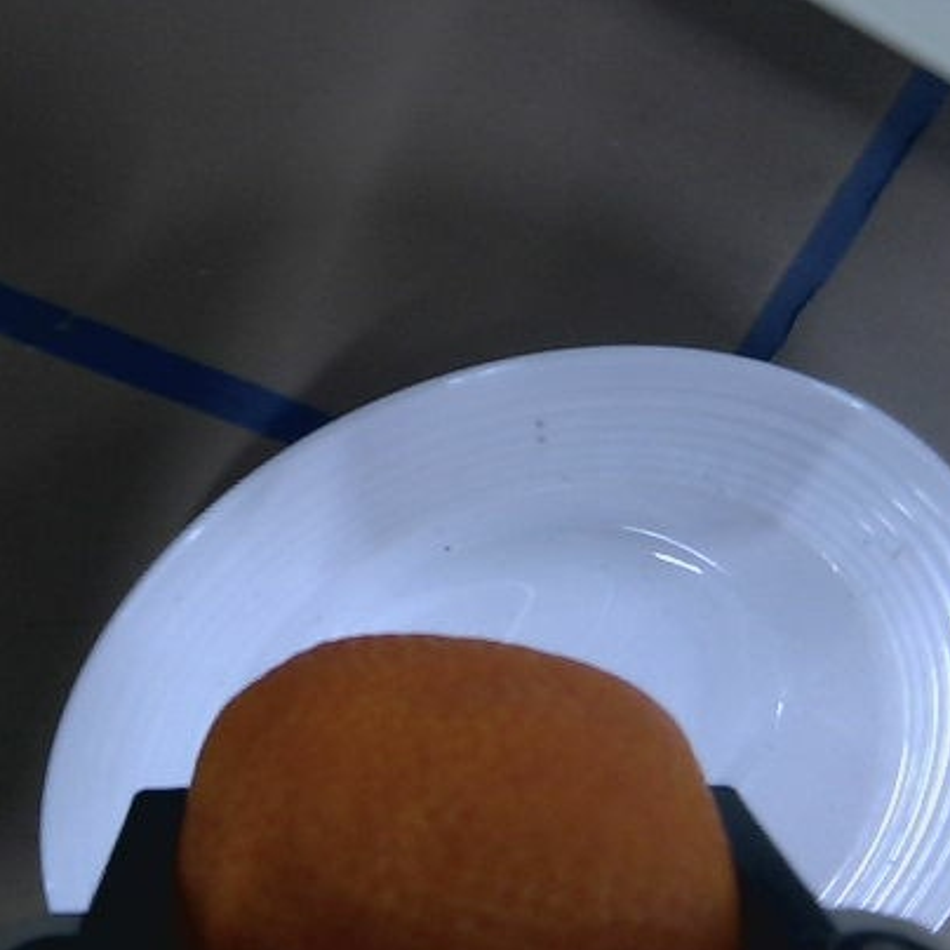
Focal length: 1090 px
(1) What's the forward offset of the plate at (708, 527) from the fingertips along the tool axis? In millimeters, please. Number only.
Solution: 82
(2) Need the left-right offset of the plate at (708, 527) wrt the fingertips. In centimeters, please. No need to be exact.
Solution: right: 7
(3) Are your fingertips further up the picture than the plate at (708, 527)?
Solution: no
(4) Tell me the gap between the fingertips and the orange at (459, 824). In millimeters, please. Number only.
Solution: 30
